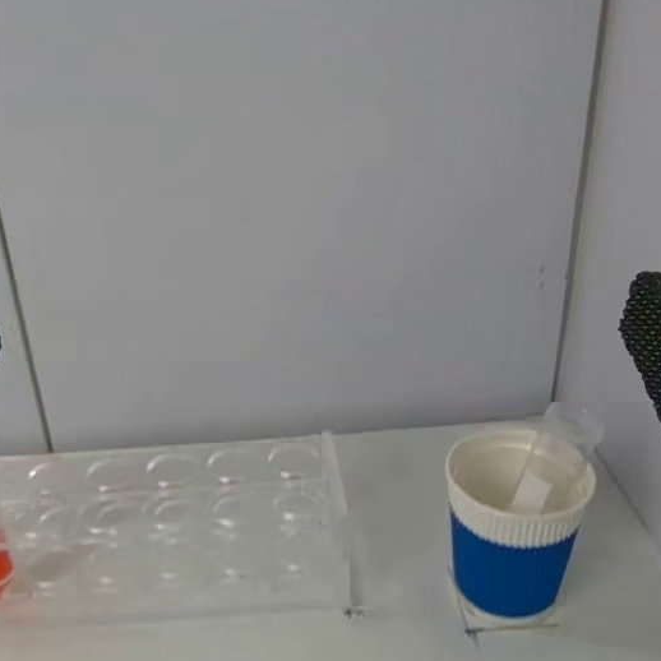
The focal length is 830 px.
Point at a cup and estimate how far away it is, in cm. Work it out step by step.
Position in the image: (509, 545)
Edges: (517, 428), (530, 618)
Apparent span = sqrt((530 - 517)**2 + (618 - 428)**2) = 190 px
Real span ~ 10.5 cm
Depth = focal length * real span / apparent span = 830 * 10.5 / 190 = 45.9 cm
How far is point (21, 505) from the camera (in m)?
0.583
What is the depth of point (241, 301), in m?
0.599
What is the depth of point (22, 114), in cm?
52.6
